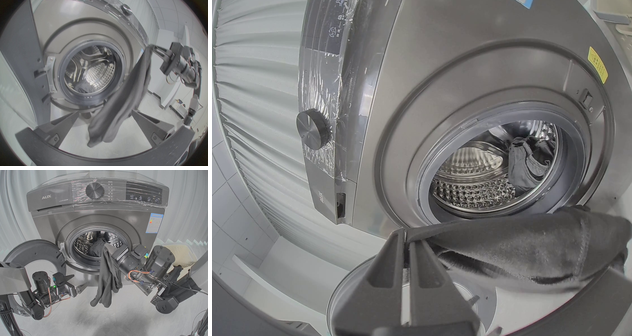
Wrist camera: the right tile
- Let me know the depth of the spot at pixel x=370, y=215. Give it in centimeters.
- 30.9 centimeters, roughly.
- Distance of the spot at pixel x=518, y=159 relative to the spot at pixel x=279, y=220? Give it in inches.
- It comes to 140.0 inches.
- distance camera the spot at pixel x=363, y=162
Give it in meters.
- Roughly 0.205 meters.
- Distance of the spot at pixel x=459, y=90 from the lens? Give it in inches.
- About 5.7 inches from the camera.
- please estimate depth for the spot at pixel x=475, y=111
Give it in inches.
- Somewhere near 6.2 inches.
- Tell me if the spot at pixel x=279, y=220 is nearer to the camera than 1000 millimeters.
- Nope.
